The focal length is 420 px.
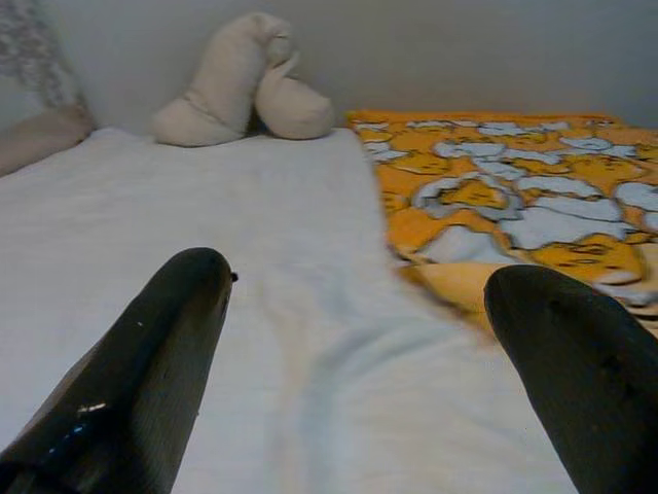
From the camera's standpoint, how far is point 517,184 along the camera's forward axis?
73.0 cm

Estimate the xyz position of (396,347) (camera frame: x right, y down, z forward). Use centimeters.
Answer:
(6.0, 9.2, 36.4)

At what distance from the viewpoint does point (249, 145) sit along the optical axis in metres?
1.041

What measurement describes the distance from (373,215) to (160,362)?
1.913 feet

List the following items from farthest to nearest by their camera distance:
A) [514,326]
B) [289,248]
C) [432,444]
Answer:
[289,248], [432,444], [514,326]

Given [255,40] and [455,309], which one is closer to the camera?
[455,309]

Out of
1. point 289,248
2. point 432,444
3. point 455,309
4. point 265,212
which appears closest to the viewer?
point 432,444

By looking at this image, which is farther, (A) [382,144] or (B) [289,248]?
(A) [382,144]

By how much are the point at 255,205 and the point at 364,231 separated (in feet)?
0.666

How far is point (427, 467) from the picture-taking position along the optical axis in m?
0.266

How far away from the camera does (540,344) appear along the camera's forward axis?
8.1cm

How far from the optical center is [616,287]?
16.91 inches

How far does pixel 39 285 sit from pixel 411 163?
655 mm

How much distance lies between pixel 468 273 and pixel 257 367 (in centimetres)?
23.3

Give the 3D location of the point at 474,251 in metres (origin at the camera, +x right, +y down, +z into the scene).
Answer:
(0.174, 0.012, 0.494)

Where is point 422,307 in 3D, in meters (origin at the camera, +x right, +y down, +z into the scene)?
(0.094, 0.066, 0.418)

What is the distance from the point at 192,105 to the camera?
1.086 m

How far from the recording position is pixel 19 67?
3.372 feet

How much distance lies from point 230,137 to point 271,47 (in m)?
0.250

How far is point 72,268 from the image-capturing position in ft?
1.697

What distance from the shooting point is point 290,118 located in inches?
42.12

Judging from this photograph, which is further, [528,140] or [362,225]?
[528,140]

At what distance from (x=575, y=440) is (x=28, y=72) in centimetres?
134.7
